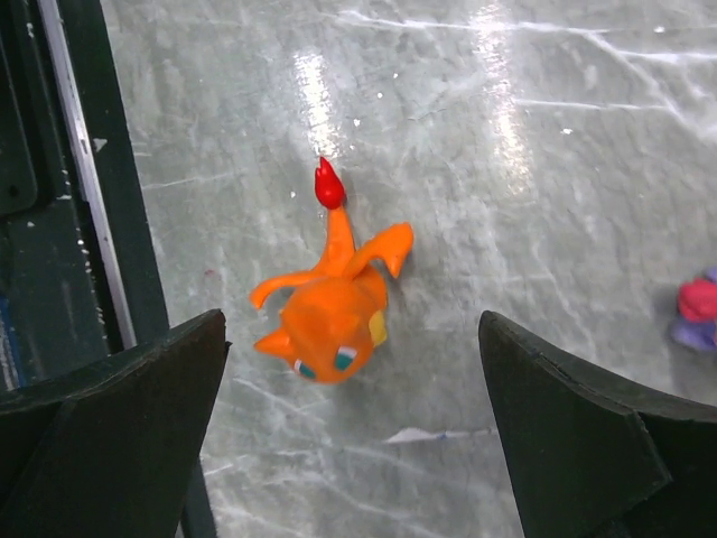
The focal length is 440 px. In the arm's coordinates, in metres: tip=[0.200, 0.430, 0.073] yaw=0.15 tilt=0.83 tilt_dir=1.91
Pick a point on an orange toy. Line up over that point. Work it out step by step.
Orange toy: at (327, 336)
Where the gripper would land: (352, 320)
Offset right in the picture: about -0.008 m
Offset up in the picture: about -0.005 m
Picture right, in the arm's axes = (cos(yaw), sin(yaw)) = (cos(0.15), sin(0.15)) = (0.989, 0.149)
Picture up, in the arm's axes = (-sin(yaw), cos(yaw)) = (-0.149, 0.989)
Move = offset right * picture right + offset up * picture up = -0.008 * (0.989, 0.149) + (-0.005) * (-0.149, 0.989) = (-0.007, -0.006) m
Target = tip + move = (0.200, 0.430) + (-0.007, -0.006) = (0.193, 0.424) m
Length of the move = sqrt((-0.007)^2 + (-0.006)^2) = 0.009 m
Lined up before the move (within 0.02 m)? 0.009 < 0.02, so yes
